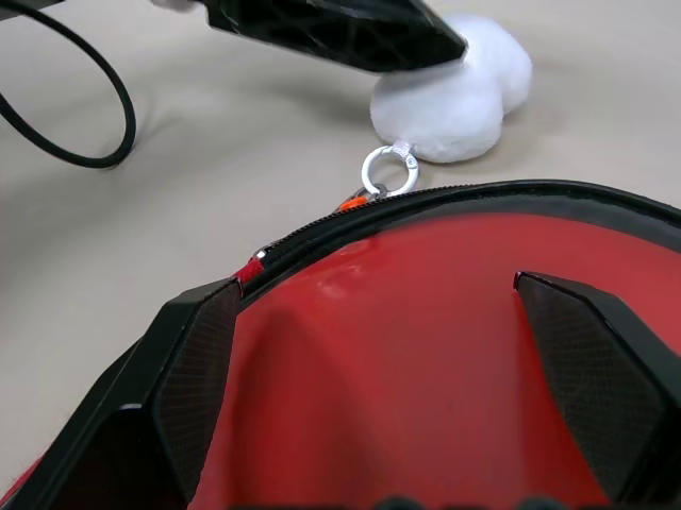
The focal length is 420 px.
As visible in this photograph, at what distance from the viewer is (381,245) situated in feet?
0.402

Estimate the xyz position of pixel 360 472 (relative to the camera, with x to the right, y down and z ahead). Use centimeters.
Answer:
(0.5, 4.6, 8.8)

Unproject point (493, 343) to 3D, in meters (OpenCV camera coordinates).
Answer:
(0.038, 0.021, 0.101)

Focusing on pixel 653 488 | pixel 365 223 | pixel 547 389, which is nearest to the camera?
pixel 653 488

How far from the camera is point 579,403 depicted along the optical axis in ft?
0.249

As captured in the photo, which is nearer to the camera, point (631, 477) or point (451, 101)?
point (631, 477)

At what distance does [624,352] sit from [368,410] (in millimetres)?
52

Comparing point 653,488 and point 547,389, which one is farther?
point 547,389

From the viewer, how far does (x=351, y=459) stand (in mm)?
89

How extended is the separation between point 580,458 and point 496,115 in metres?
0.127

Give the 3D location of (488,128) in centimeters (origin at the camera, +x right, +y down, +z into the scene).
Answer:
(6.1, -5.0, 16.5)

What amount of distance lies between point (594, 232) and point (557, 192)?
2.0cm

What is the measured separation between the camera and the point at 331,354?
10.4 cm

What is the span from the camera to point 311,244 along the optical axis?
0.401ft

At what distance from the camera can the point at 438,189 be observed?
0.437 ft

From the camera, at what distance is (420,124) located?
0.551 ft

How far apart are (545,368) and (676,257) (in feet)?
0.208

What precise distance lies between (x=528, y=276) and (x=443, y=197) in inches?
1.66

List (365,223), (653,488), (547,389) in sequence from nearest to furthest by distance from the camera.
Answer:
1. (653,488)
2. (547,389)
3. (365,223)

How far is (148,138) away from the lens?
0.750ft

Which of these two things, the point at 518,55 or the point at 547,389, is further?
the point at 518,55

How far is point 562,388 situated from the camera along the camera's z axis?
8.1 centimetres

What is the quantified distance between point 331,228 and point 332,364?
0.134 feet
